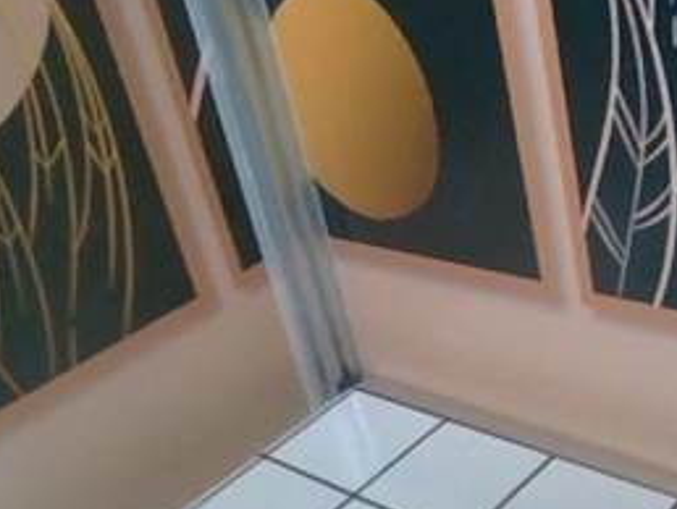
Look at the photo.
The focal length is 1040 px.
How much deeper does the surface at (308, 234) sit in the image than the surface at (581, 198)? In cm, please. Answer in a sentence. -> Subtracting the depth of the surface at (581, 198) from that of the surface at (308, 234) gives 21.6 cm.
How much deeper does the surface at (515, 415) sit in the image than the surface at (455, 22)? In cm, please. Answer in a sentence. -> Subtracting the depth of the surface at (455, 22) from that of the surface at (515, 415) gives 10.7 cm.
How far is the surface at (473, 381) from where the picture was taken? In cm, please. Answer in a sentence. -> Relative to the camera, the surface at (473, 381) sits at a depth of 78.8 cm.
From the camera, how far is the surface at (69, 397)? In cm, please. Answer in a sentence. -> By my estimate, the surface at (69, 397) is 75.5 cm from the camera.
What distance separates the surface at (473, 381) from the surface at (515, 415)? In cm, please. Answer in a sentence. -> The segment joining the surface at (473, 381) and the surface at (515, 415) has a length of 5.0 cm.
How far does the surface at (408, 337) lie from the point of view of this shot? In cm, please. Answer in a sentence. -> The camera is separated from the surface at (408, 337) by 82.7 cm.
How far are the surface at (581, 198) and the surface at (408, 337) from each other? In cm, please. Answer in a sentence. -> The distance of the surface at (581, 198) from the surface at (408, 337) is about 24.1 cm.
What's the 3D distance the surface at (308, 234) to the surface at (455, 22)? In cm, please. Answer in a sentence. -> In the real scene, the surface at (308, 234) and the surface at (455, 22) are separated by 25.6 cm, point to point.
